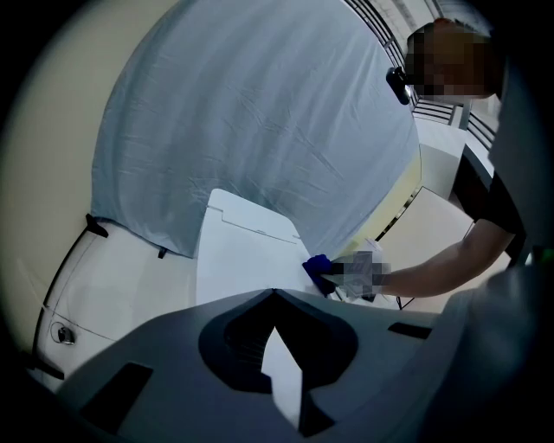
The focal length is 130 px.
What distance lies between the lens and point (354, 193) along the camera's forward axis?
86.0 centimetres

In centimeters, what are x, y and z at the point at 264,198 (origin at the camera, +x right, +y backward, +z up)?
(-7.0, -66.9, 10.7)

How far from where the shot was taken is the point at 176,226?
601mm

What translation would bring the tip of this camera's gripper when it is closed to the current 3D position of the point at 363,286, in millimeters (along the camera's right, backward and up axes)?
(179, -125, -94)

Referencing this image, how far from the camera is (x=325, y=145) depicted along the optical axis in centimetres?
60.2

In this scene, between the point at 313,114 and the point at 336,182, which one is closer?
the point at 313,114

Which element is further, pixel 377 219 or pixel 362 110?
pixel 377 219

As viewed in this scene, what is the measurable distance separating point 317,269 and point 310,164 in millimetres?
510

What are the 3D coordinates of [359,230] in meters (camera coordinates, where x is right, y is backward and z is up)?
(0.856, -1.237, -0.120)

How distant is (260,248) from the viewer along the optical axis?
363mm

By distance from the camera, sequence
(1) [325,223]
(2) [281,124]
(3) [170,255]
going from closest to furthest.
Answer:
(2) [281,124], (3) [170,255], (1) [325,223]

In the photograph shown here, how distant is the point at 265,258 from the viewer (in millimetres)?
345

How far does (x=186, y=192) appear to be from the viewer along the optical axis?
21.21 inches

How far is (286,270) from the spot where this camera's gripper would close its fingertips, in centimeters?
26.2

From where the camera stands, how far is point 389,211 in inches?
52.80

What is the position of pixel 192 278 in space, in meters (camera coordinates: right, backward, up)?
(-0.481, -0.625, -0.334)

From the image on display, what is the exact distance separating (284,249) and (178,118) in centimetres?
66.9

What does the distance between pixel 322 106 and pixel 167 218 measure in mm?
955

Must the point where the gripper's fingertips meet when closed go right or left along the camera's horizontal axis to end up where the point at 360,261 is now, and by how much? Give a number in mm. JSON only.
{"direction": "right", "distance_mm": 179}

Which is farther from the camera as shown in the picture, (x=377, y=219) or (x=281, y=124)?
(x=377, y=219)

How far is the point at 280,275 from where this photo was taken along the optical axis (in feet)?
1.072

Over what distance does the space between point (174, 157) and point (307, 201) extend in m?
0.715

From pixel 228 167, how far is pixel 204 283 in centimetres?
49.6

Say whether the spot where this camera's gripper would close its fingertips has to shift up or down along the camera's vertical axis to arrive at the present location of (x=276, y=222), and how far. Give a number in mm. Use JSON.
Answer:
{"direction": "up", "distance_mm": 38}

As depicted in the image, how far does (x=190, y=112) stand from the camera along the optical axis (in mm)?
376

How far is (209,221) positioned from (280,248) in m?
0.231

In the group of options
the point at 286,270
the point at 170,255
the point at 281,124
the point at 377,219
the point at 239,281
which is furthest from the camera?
the point at 377,219
